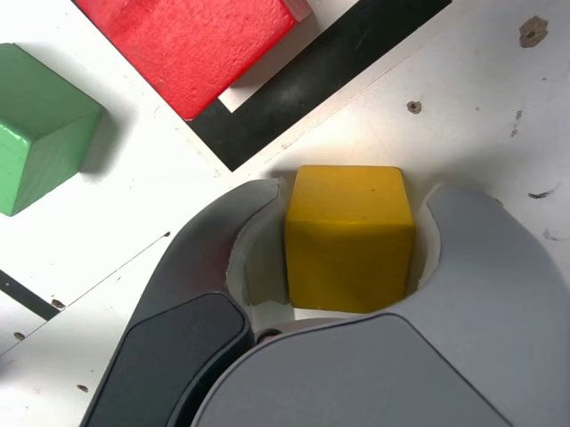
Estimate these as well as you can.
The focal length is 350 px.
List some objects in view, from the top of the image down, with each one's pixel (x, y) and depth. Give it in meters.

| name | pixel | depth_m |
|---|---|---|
| red block | [190, 52] | 0.086 |
| green cube | [48, 125] | 0.119 |

